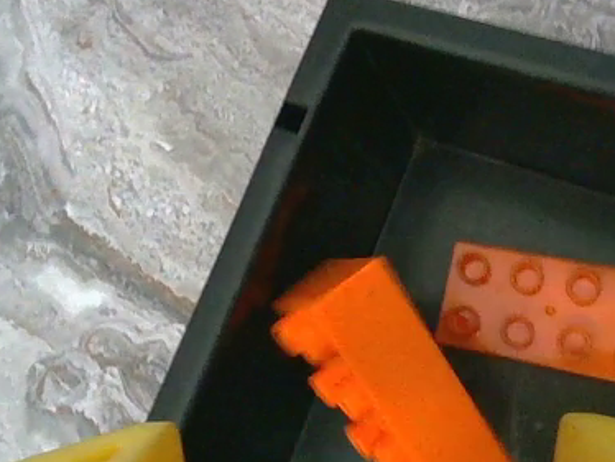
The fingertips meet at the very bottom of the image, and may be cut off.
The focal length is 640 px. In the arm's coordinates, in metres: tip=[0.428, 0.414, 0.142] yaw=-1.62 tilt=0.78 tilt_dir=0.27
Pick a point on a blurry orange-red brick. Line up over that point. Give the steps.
Blurry orange-red brick: at (402, 413)
Spot straight below the gripper: (444, 429)
Error right in the picture: about -0.009 m
Error up in the picture: about 0.005 m
Picture right, in the arm's axes = (cos(yaw), sin(yaw)) = (cos(-1.62), sin(-1.62)) = (-0.049, -0.999)
Picture up, in the arm's axes = (-sin(yaw), cos(yaw)) = (0.999, -0.049)
Move = error right * picture right + error up * picture up = -0.009 * (-0.049, -0.999) + 0.005 * (0.999, -0.049) = (0.005, 0.009) m
Goal = tip + move = (0.428, 0.414) + (0.005, 0.009) = (0.433, 0.423) m
Length of the move = sqrt(0.005^2 + 0.009^2) = 0.010 m
Already lined up (within 0.02 m)? 0.010 < 0.02, so yes
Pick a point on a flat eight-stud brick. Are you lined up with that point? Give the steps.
Flat eight-stud brick: at (554, 313)
Spot straight below the gripper: (444, 429)
Error right in the picture: about 0.025 m
Error up in the picture: about 0.031 m
Picture right, in the arm's axes = (cos(yaw), sin(yaw)) = (cos(-1.62), sin(-1.62)) = (-0.049, -0.999)
Picture up, in the arm's axes = (-sin(yaw), cos(yaw)) = (0.999, -0.049)
Move = error right * picture right + error up * picture up = 0.025 * (-0.049, -0.999) + 0.031 * (0.999, -0.049) = (0.030, -0.026) m
Goal = tip + move = (0.428, 0.414) + (0.030, -0.026) = (0.458, 0.388) m
Length of the move = sqrt(0.030^2 + (-0.026)^2) = 0.040 m
Lined up (within 0.02 m)? 0.040 >= 0.02, so no
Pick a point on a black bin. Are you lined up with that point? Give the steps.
Black bin: at (558, 124)
Spot straight below the gripper: (444, 429)
Error right in the picture: about 0.032 m
Error up in the picture: about 0.072 m
Picture right, in the arm's axes = (cos(yaw), sin(yaw)) = (cos(-1.62), sin(-1.62)) = (-0.049, -0.999)
Picture up, in the arm's axes = (-sin(yaw), cos(yaw)) = (0.999, -0.049)
Move = error right * picture right + error up * picture up = 0.032 * (-0.049, -0.999) + 0.072 * (0.999, -0.049) = (0.070, -0.035) m
Goal = tip + move = (0.428, 0.414) + (0.070, -0.035) = (0.498, 0.379) m
Length of the move = sqrt(0.070^2 + (-0.035)^2) = 0.078 m
Lined up (within 0.02 m)? 0.078 >= 0.02, so no
